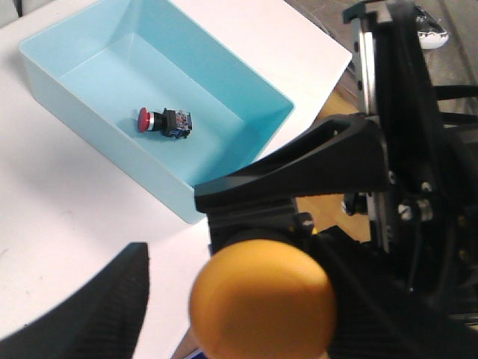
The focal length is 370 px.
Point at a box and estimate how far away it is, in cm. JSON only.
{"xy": [123, 56], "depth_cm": 61.2}
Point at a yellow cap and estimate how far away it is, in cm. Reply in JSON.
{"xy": [263, 301], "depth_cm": 9.8}
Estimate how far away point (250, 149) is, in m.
0.638
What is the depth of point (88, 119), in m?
0.471
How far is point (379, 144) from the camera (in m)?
0.137
